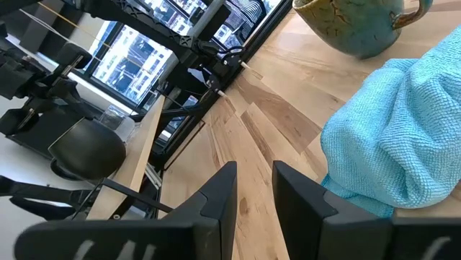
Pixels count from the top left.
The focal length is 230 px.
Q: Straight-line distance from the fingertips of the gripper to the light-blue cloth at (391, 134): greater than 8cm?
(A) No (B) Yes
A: (B)
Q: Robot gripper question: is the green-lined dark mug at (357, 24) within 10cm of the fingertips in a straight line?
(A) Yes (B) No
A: (B)
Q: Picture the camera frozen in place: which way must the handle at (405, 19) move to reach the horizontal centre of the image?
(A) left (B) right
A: (A)
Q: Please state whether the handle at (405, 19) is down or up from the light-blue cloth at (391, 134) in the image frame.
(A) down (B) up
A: (B)
